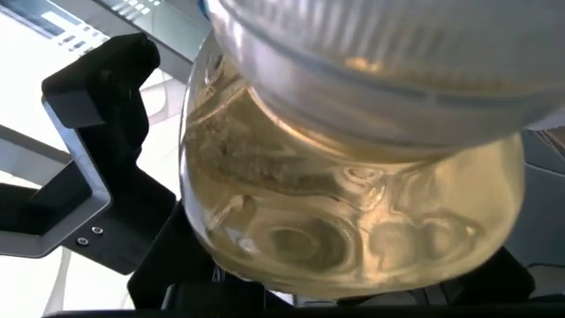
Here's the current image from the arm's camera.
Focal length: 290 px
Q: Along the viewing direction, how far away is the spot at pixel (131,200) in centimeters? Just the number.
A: 19.0
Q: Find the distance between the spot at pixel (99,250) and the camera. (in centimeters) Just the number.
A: 20.7
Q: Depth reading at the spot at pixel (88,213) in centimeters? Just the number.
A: 18.2
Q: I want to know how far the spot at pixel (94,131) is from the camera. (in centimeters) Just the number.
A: 15.4
